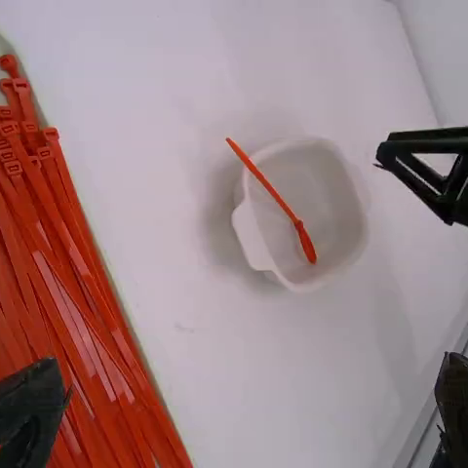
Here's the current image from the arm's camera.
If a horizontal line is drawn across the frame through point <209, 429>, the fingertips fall above it.
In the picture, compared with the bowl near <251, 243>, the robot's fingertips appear lower.
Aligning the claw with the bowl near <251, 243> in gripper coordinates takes 0.1 centimeters to the right and 7.2 centimeters down.
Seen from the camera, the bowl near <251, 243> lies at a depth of 32.0 centimeters.
